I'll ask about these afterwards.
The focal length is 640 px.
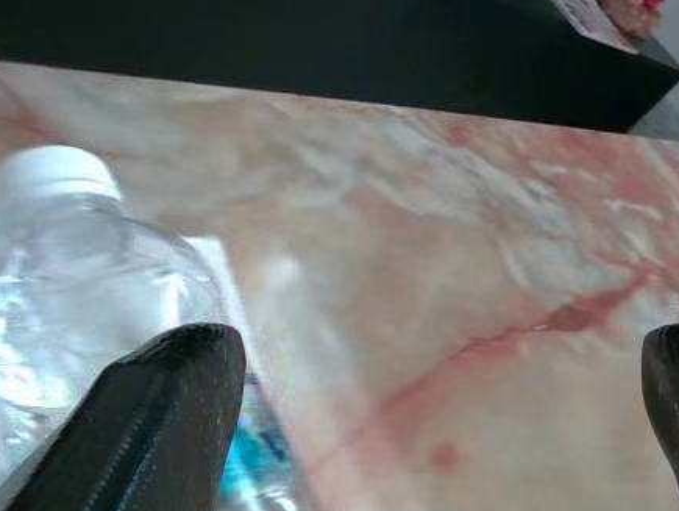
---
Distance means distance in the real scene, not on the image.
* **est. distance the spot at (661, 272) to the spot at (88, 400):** 16 inches.
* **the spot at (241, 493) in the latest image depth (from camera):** 6 inches.
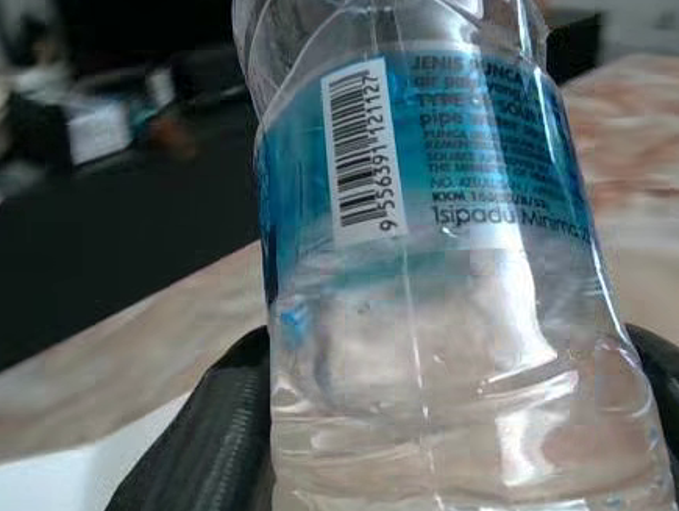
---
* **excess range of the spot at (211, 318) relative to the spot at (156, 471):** 10 inches.
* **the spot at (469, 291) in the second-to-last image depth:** 11 inches.
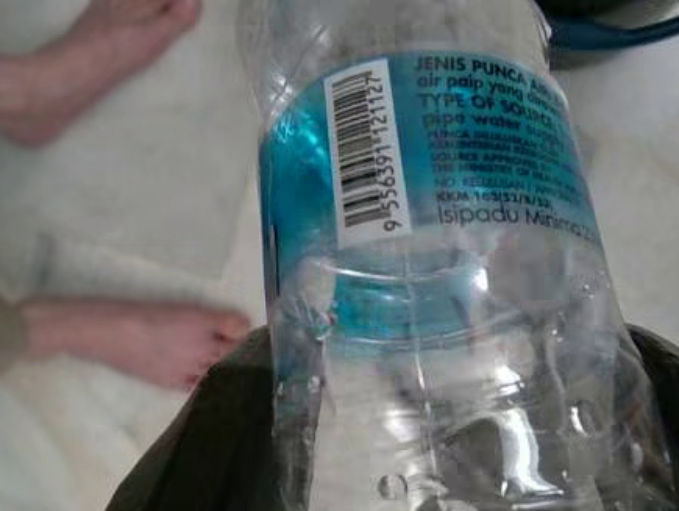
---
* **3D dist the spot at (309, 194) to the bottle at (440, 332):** 1 inch.
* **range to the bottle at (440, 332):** 3 inches.
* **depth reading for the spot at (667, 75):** 23 inches.
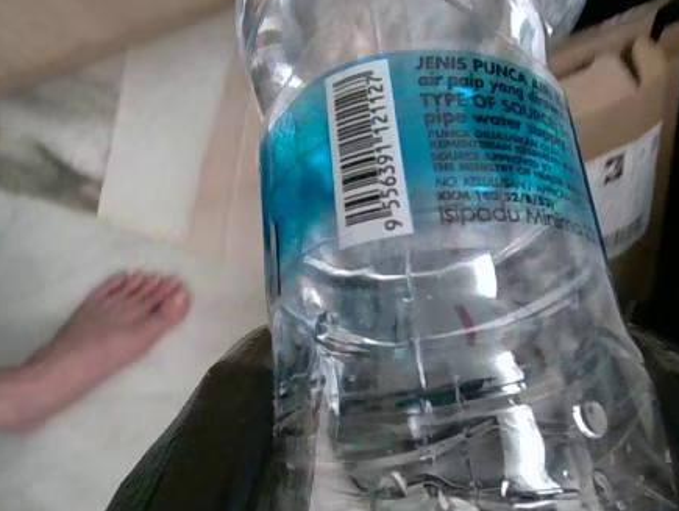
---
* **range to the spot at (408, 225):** 3 inches.
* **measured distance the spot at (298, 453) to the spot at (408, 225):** 1 inch.
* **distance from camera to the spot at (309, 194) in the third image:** 3 inches.
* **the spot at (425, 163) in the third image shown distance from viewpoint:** 3 inches.
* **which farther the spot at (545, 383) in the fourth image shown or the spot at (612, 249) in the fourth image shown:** The spot at (612, 249) in the fourth image shown.
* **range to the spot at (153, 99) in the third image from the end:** 47 inches.
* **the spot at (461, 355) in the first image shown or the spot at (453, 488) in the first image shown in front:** The spot at (453, 488) in the first image shown.
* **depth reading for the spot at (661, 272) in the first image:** 16 inches.
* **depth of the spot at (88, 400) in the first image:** 3 inches.
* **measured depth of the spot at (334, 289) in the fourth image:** 3 inches.
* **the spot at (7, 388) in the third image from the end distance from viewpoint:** 11 inches.
